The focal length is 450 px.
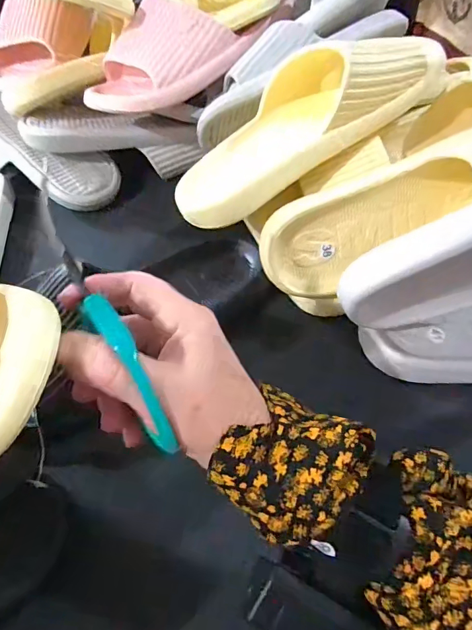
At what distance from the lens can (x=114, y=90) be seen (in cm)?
47.5

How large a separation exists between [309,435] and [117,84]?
0.434 m

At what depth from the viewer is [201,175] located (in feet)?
1.222

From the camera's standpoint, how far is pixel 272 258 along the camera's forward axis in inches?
13.45

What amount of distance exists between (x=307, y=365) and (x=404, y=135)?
21.7 centimetres

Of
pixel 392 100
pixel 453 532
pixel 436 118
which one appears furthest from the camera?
pixel 436 118

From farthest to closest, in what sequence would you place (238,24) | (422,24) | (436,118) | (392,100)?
(422,24)
(238,24)
(436,118)
(392,100)

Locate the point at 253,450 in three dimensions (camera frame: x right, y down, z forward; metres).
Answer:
(0.008, 0.064, 0.209)

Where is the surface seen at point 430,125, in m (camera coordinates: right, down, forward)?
(0.169, -0.164, 0.390)

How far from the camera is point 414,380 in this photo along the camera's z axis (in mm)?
328

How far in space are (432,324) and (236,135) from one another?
0.743 feet

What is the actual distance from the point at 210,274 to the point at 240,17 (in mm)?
275

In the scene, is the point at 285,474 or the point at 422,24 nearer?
the point at 285,474

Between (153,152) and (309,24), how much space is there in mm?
207

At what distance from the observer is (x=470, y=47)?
2.144ft

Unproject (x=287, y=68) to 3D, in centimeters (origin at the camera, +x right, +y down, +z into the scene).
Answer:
(4.2, -20.1, 36.7)

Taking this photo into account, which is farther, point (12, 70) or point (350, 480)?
point (12, 70)

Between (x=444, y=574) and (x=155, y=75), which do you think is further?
(x=155, y=75)

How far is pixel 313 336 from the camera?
1.232ft

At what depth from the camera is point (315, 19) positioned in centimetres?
44.9

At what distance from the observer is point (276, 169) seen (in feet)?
1.129

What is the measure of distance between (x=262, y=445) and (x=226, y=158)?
25.8 cm

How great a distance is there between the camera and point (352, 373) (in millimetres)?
362
